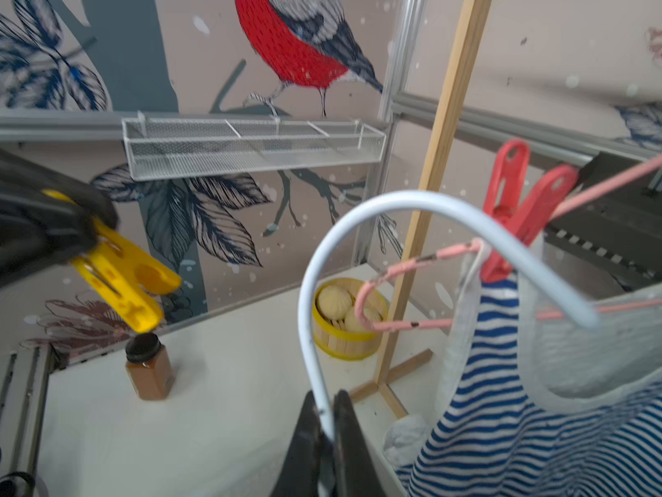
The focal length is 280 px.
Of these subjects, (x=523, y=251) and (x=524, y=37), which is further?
(x=524, y=37)

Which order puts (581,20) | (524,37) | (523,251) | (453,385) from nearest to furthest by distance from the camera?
1. (523,251)
2. (453,385)
3. (581,20)
4. (524,37)

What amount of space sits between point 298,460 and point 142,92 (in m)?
0.513

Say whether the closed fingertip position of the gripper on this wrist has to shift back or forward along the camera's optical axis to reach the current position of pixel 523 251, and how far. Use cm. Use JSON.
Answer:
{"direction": "back", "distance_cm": 3.0}

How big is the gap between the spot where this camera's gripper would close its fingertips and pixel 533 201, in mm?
99

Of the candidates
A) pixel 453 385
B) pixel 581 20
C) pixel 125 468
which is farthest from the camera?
pixel 581 20

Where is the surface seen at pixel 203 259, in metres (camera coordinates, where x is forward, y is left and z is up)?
(0.597, 0.277, -0.023)

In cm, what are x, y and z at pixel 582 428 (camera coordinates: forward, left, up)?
(22.9, -20.1, -13.4)

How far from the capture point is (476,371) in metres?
0.160

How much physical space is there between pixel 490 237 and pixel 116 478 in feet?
1.720

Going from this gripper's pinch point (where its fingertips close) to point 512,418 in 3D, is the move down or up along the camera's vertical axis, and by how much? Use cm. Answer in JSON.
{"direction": "down", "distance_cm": 5.2}

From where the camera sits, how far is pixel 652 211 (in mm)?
353

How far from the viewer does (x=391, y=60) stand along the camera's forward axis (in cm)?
61.6

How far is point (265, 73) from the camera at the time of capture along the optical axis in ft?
1.616

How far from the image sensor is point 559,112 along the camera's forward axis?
0.446 metres

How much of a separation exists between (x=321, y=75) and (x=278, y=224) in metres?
0.309

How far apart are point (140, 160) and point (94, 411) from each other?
36.7 centimetres

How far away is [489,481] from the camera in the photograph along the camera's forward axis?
197 millimetres

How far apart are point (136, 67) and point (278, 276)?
48.9 centimetres

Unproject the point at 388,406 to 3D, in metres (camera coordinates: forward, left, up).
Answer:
(0.492, -0.100, -0.257)

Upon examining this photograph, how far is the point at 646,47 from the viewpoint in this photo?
14.33 inches

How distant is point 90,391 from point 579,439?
0.635 m

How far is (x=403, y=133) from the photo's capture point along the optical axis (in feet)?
2.224

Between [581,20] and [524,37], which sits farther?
[524,37]

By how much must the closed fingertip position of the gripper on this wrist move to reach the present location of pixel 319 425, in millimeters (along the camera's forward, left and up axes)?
(-17, 1, 3)

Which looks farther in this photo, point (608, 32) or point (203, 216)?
point (203, 216)

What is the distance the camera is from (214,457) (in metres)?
0.397
